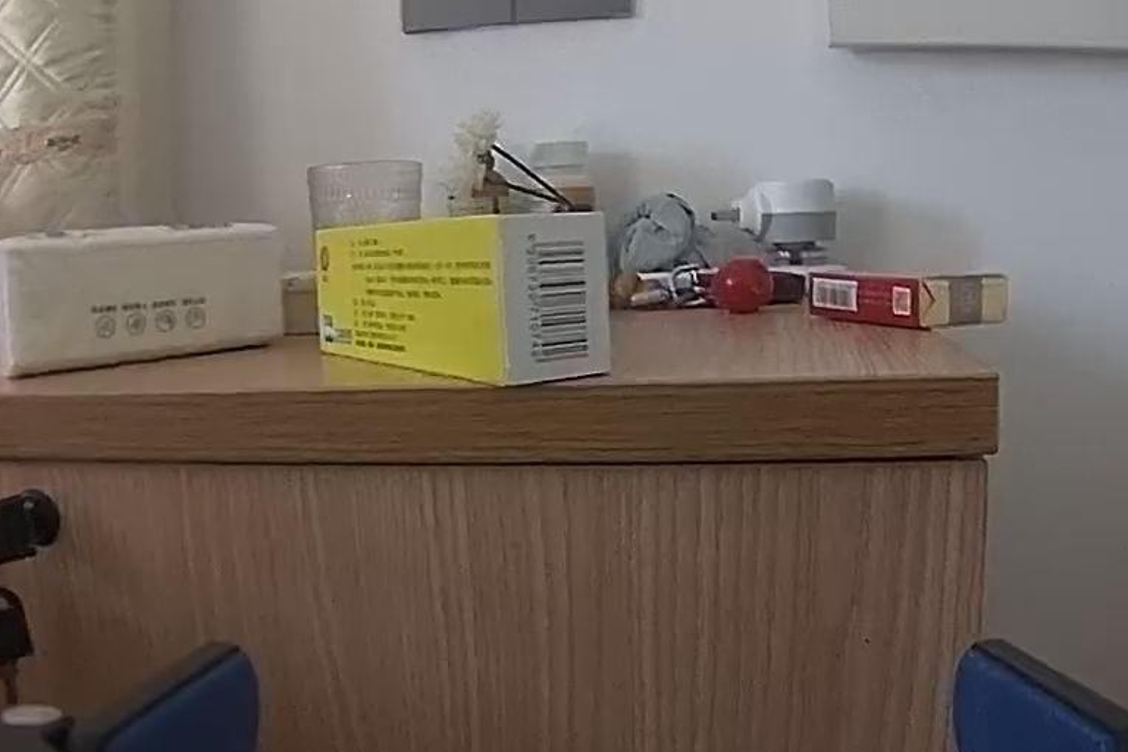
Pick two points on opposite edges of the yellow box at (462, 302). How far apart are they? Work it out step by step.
Actual size ≈ 5.0 cm
Edge pixels: (458, 216), (466, 377)
Size in pixels = √((466 - 458)² + (377 - 216)²) = 161 px
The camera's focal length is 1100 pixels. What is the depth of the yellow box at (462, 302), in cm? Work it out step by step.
Distance = focal length · actual size / size in pixels = 1100 · 5.0 / 161 = 34.2 cm
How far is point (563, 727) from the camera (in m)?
0.35
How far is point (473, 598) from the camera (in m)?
0.35
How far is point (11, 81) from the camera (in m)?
0.66
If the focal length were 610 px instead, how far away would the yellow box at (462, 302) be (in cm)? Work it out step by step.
Distance = focal length · actual size / size in pixels = 610 · 5.0 / 161 = 18.9 cm
